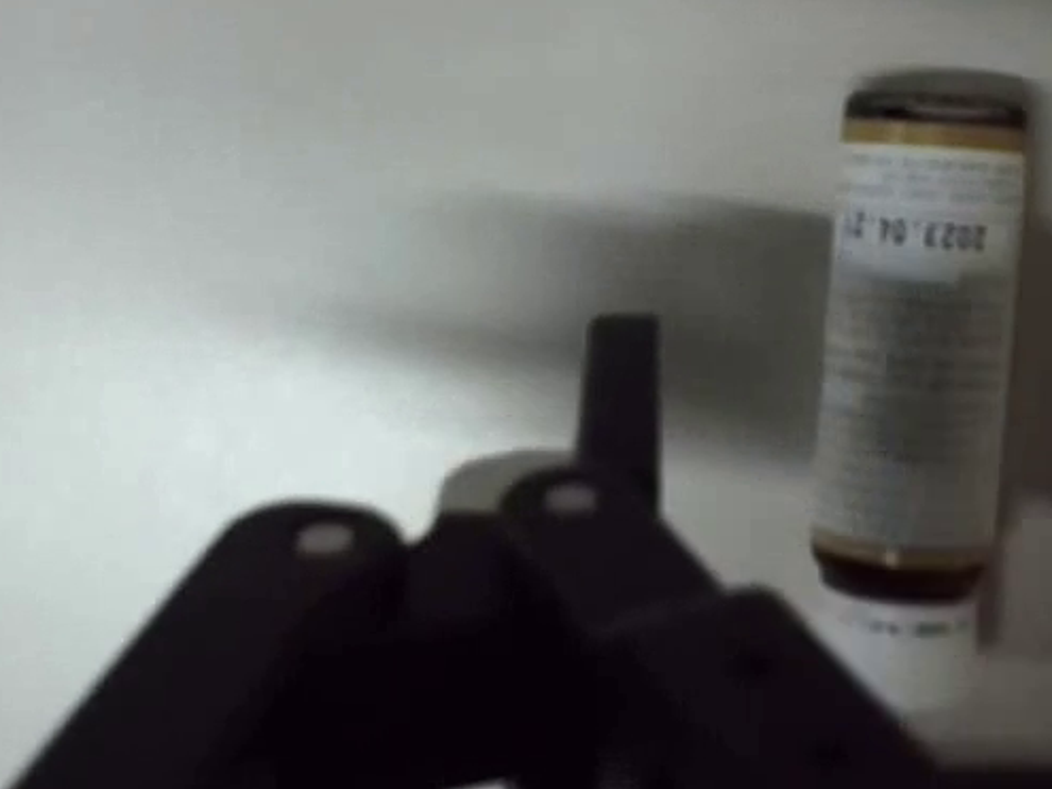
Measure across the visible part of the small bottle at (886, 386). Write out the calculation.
Real span ≈ 2.3 cm
Endpoints: (822, 381), (1006, 398)
Span in the image = √((1006 − 822)² + (398 − 381)²) = 185 px
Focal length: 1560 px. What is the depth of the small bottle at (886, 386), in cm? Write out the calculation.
Distance = focal length × real span / span in the image = 1560 × 2.3 / 185 = 19.4 cm
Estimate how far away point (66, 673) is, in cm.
21.9
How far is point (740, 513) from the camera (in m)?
0.22
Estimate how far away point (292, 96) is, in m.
0.21
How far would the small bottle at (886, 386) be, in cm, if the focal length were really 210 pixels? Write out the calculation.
Distance = focal length × real span / span in the image = 210 × 2.3 / 185 = 2.6 cm
